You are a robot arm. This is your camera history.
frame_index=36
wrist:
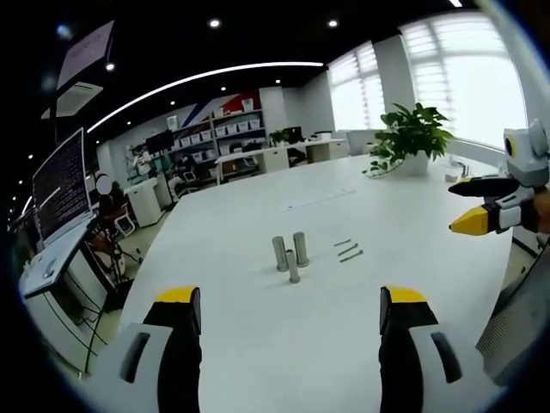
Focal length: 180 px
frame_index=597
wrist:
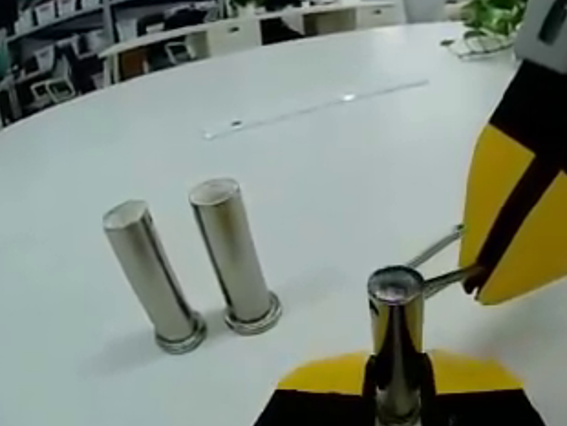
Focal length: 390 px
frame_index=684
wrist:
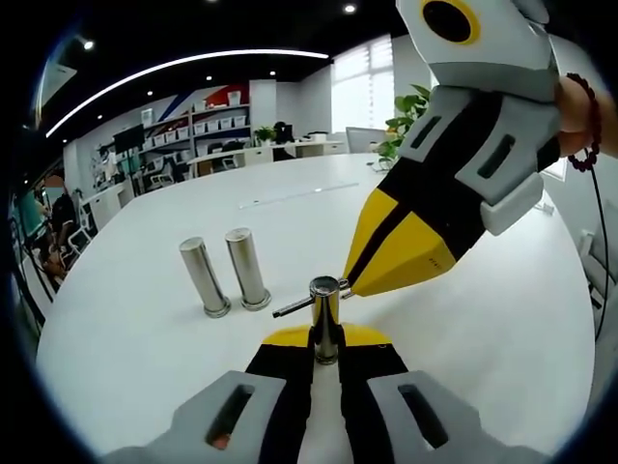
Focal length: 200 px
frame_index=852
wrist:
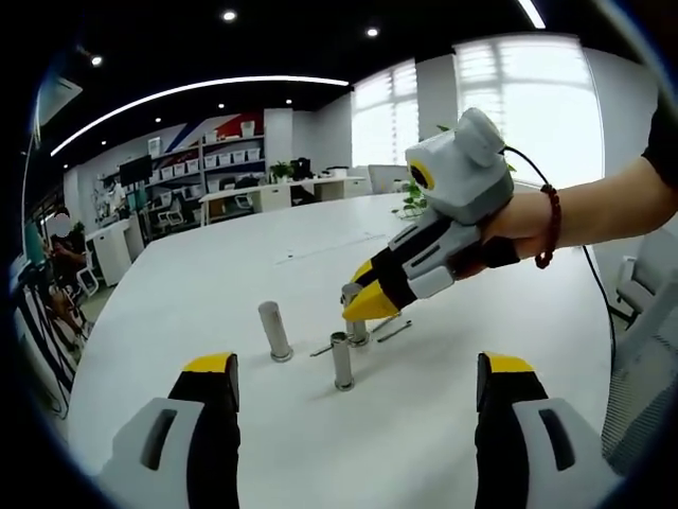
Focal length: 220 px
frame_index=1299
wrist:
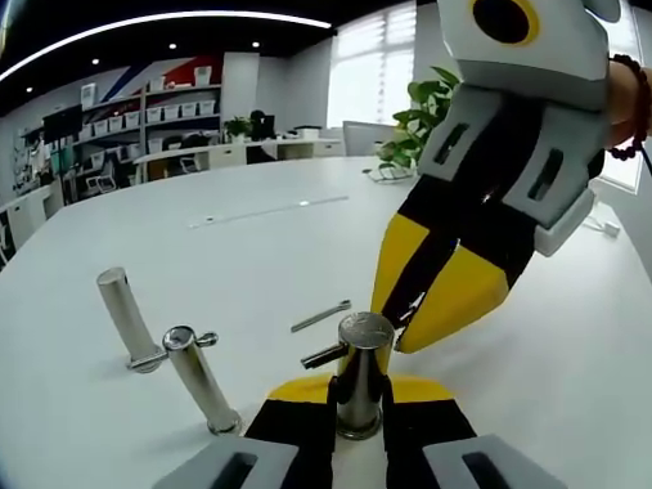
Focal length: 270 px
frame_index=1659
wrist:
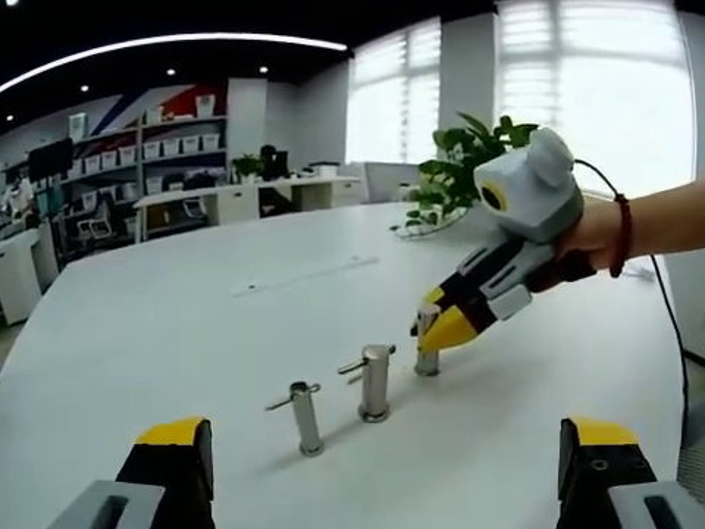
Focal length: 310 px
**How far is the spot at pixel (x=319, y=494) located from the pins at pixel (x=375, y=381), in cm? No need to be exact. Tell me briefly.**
I'd say 9 cm.

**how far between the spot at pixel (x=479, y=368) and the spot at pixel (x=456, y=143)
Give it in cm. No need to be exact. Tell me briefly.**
Around 72 cm.

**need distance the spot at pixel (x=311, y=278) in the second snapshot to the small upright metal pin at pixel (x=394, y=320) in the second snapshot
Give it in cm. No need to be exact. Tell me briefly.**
Straight line: 10 cm.

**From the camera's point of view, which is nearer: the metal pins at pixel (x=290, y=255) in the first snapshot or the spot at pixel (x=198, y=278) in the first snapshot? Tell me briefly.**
Pretty sure it's the metal pins at pixel (x=290, y=255) in the first snapshot.

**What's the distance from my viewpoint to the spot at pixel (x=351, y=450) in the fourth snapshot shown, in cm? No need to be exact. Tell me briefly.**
12 cm, roughly.

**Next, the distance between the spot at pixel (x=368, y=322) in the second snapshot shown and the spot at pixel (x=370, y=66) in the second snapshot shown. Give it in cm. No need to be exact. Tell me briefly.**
approx 52 cm

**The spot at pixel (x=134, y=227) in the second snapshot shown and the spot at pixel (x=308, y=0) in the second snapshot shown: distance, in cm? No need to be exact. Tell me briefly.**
About 412 cm.

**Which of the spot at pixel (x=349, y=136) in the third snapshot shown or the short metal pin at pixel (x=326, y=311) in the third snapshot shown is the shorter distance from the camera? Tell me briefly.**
The short metal pin at pixel (x=326, y=311) in the third snapshot shown is closer.

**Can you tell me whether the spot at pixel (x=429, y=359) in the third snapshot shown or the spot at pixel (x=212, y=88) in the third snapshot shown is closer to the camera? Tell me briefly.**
The spot at pixel (x=429, y=359) in the third snapshot shown is closest.

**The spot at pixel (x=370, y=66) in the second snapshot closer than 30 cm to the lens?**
nope

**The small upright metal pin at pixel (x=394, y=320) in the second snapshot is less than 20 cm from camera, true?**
yep

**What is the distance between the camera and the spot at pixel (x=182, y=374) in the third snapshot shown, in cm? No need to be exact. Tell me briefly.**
Roughly 9 cm from the viewpoint.

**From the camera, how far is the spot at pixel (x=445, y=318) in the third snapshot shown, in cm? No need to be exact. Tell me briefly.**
Maybe 13 cm.

